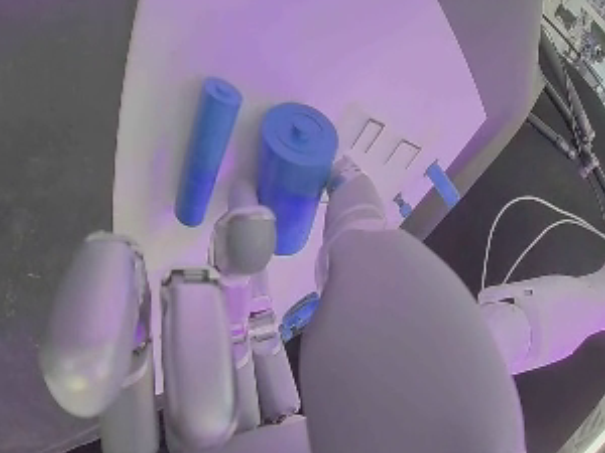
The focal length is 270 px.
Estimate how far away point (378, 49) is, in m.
0.118
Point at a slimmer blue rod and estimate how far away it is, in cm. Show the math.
Position in the image: (206, 145)
Opposite edges: (191, 227), (224, 81)
Span in the image = √((224 − 191)² + (227 − 81)²) = 150 px
Physical span ≈ 5.0 cm
Distance from the camera = focal length × physical span ÷ span in the image = 270 × 5.0 ÷ 150 = 9.0 cm
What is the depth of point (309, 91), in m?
0.115
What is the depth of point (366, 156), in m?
0.158
